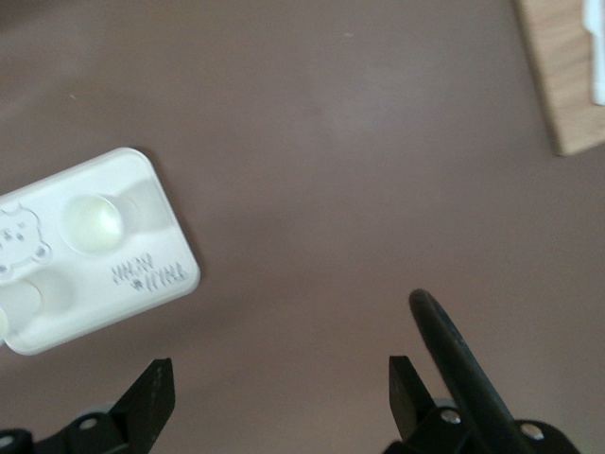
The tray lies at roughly 21.1 in from the camera.
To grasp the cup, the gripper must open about 3.3 in.
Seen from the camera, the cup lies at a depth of 20.5 in.
